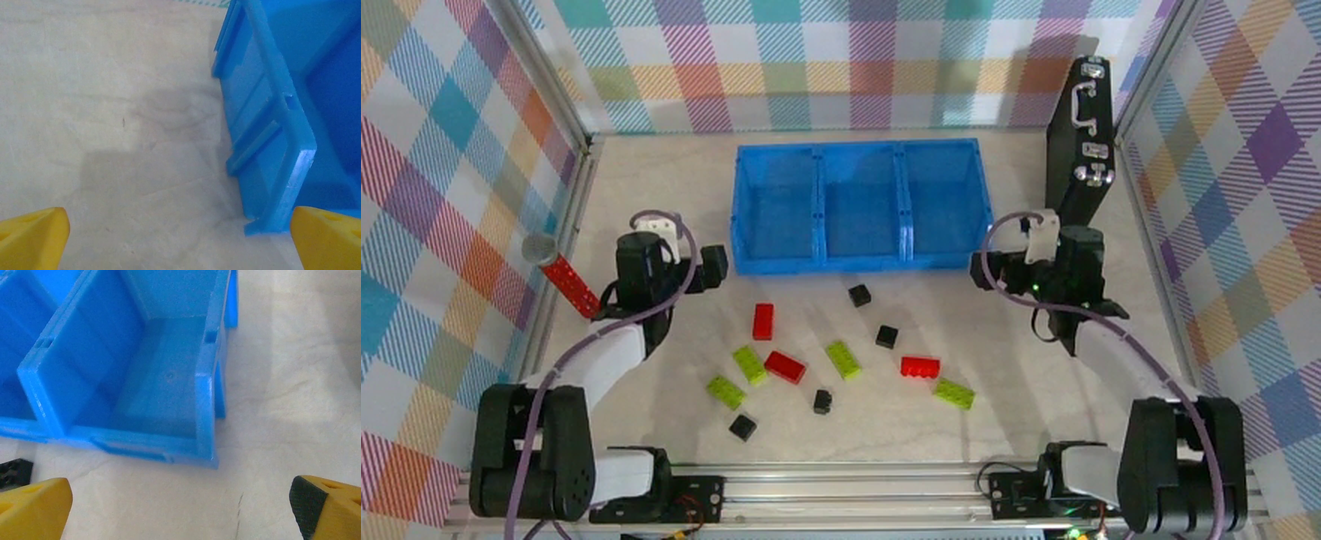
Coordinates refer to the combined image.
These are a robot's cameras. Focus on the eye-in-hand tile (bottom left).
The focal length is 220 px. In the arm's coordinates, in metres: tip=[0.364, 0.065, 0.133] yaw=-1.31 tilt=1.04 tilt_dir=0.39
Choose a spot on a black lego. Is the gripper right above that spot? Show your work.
Black lego: at (14, 473)
Going straight down, the gripper lands at: (211, 518)
Offset right in the image ≈ -0.216 m
Offset up in the image ≈ 0.049 m
Image right, in the arm's axes = (cos(yaw), sin(yaw)) = (cos(-1.31), sin(-1.31)) = (0.258, -0.966)
Image up, in the arm's axes = (-sin(yaw), cos(yaw)) = (0.966, 0.258)
Move = offset right × image right + offset up × image up = -0.216 × (0.258, -0.966) + 0.049 × (0.966, 0.258) = (-0.008, 0.221) m
New position = tip + move = (0.364, 0.065) + (-0.008, 0.221) = (0.356, 0.286) m
Distance to move = √((-0.008)² + 0.221²) = 0.221 m
Lined up (within 0.02 m)? 0.221 ≥ 0.02, so no
